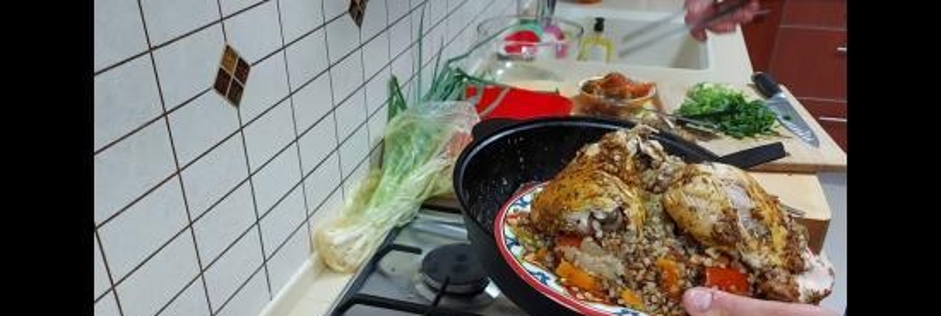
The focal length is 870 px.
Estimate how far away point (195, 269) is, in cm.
119.0
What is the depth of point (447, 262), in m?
1.514
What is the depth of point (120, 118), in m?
1.020
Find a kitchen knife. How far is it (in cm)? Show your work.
Position in the image: (784, 108)
Endpoints: (755, 74), (815, 146)
Span in the image = sqrt((815 - 755)^2 + (146 - 74)^2) = 94 px
Actual span ≈ 22.0 cm
Depth = focal length * actual span / span in the image = 870 * 22.0 / 94 = 203.6 cm
